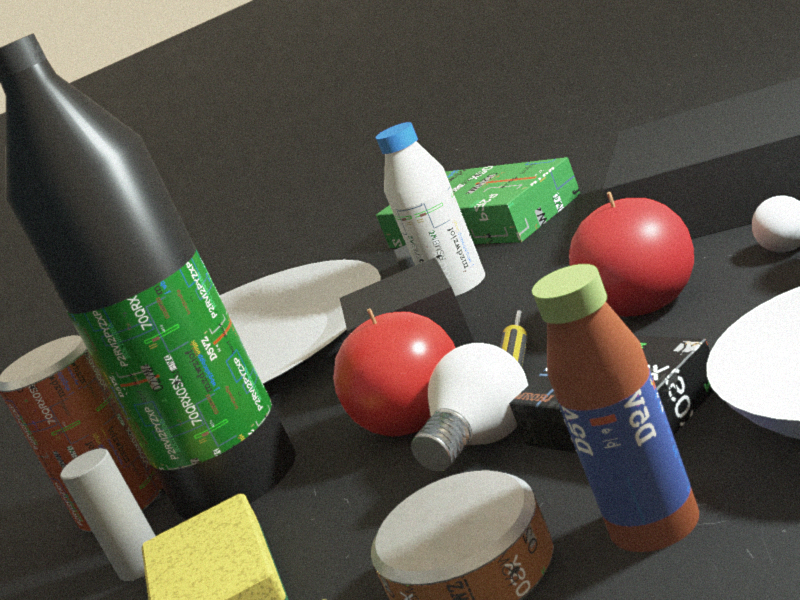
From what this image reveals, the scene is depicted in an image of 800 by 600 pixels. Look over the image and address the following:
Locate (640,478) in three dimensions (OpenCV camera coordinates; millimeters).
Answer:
(108, 80, 508)

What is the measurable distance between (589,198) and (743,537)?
0.522m

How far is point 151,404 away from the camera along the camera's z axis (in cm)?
69.2

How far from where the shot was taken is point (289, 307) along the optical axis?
3.361 ft

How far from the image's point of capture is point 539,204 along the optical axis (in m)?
0.971

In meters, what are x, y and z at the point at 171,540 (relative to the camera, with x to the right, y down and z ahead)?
(-0.133, 0.140, 0.657)

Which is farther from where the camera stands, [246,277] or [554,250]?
[246,277]

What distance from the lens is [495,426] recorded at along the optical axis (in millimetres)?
643

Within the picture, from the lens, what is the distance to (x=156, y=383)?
686 millimetres

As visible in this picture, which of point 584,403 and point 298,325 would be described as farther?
point 298,325

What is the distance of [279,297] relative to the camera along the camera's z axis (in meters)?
1.045

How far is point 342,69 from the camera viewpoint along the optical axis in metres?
2.223

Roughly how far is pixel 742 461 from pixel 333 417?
31.5 centimetres

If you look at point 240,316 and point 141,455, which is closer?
point 141,455

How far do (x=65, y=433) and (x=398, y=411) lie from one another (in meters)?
0.222

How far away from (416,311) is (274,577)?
0.808 ft

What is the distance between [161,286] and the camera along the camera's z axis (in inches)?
26.48
